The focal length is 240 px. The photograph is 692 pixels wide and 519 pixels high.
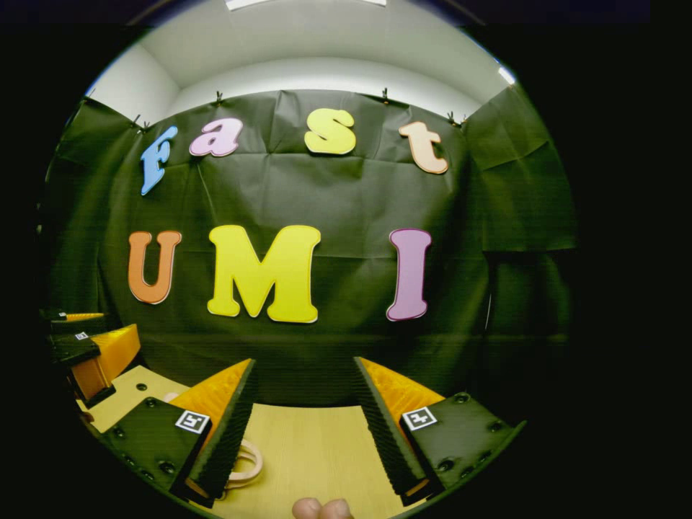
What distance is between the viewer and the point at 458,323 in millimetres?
842

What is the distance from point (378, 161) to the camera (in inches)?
32.65

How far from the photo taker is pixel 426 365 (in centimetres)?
81.1

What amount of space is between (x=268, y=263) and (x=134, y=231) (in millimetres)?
649

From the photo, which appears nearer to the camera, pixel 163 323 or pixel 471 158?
pixel 163 323

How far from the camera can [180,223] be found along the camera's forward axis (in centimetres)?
72.1

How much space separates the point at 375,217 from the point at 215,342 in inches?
29.80

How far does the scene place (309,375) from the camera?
72.9cm

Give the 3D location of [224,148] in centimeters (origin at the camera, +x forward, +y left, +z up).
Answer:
(75.8, 44.7, 51.8)

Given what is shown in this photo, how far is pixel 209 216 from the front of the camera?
0.730 m

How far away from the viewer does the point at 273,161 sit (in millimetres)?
774

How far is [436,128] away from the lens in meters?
0.909

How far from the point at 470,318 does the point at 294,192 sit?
2.830 feet

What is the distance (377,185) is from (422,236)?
0.257m

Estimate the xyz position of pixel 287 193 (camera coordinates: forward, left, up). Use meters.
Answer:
(0.770, 0.189, 0.261)

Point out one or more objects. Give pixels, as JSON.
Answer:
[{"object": "suitcase handle", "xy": [246, 461]}]
